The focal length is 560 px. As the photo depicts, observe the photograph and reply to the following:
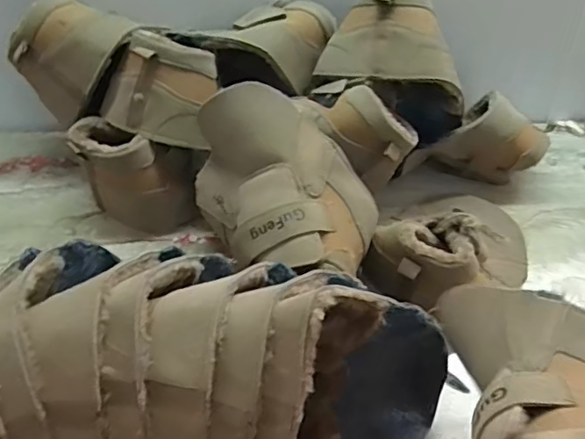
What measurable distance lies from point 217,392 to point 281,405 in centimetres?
4.7

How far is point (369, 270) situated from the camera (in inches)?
25.12

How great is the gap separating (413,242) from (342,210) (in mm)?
81

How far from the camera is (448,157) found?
0.784 metres

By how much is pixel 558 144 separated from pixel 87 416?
84.8 centimetres

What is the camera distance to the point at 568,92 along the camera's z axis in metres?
1.012

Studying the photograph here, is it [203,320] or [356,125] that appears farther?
[356,125]

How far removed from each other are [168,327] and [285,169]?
0.238 metres

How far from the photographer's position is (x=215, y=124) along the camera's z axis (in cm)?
60.2

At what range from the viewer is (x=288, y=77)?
2.257ft

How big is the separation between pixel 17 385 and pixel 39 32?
43.5cm

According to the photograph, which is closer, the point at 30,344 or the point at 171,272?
the point at 30,344

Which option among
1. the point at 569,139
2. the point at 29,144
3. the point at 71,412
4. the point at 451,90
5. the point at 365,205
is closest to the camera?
the point at 71,412

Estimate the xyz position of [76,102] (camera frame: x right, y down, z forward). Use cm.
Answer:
(-25.8, -14.0, 66.9)

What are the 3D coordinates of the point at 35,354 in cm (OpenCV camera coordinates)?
(-18.1, 9.5, 38.9)

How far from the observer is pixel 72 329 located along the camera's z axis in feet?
1.284

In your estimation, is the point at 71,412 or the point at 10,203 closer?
the point at 71,412

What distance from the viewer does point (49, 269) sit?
45.5 cm

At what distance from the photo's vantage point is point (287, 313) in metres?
0.404

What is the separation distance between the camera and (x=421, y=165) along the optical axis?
0.829m

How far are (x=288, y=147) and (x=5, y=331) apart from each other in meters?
0.329

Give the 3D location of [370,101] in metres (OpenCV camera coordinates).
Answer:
(0.089, -0.134, 0.645)

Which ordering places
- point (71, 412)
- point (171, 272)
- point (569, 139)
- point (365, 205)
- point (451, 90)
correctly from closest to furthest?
1. point (71, 412)
2. point (171, 272)
3. point (365, 205)
4. point (451, 90)
5. point (569, 139)
